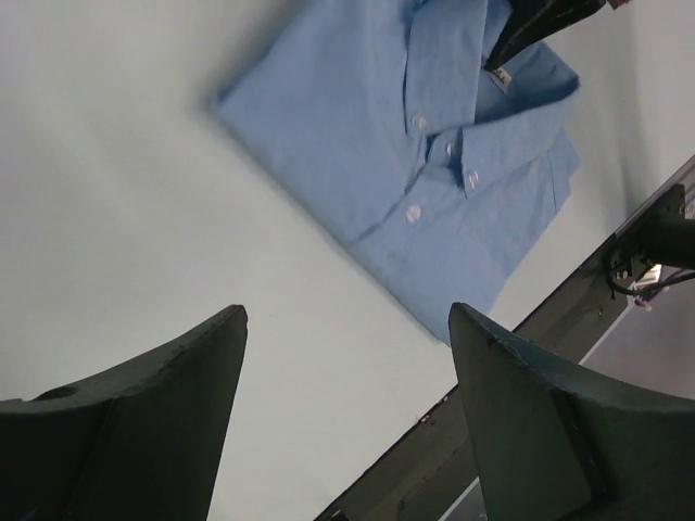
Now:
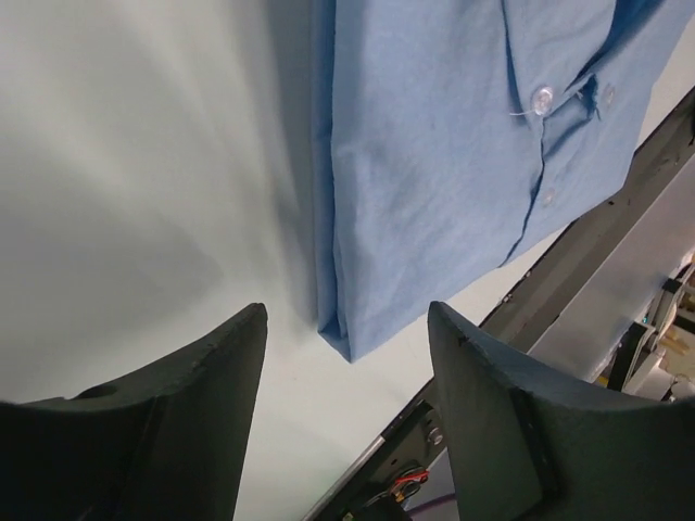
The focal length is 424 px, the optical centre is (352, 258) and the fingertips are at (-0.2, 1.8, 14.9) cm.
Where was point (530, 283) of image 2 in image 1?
[450, 409]
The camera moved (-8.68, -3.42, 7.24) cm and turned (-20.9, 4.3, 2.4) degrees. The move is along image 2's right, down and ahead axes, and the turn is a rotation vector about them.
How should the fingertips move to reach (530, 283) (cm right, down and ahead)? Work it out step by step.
Match in image 1: (450, 409)
Lens distortion: small
With the camera's turn undone = (450, 409) rotated by (20.9, -4.3, -2.4) degrees = (415, 244)
Parallax in x = 415 - 530 = -115 px
Pixels from centre = 415 - 352 = 63 px
Depth = (focal length · move right - pixels from centre · move ahead) / parallax = (424 · (-8.68) - 63 · 7.24) / (-115) = (-3680.32 - 456.12) / (-115) = -4136.44 / (-115) = 36.0 cm
Right of the camera = (x - centre x) · depth / focal length = (530 - 352) · 36.0 / 424 = 15.1 cm
Down from the camera = (y - centre y) · depth / focal length = (283 - 258) · 36.0 / 424 = 2.1 cm
From the fingertips = (right, down, depth) - fingertips = (15.1, 2.1, 36.0) - (-0.2, 1.8, 14.9) = (15.3, 0.3, 21.1) cm
If I closed now, would that point be between the fingertips? no
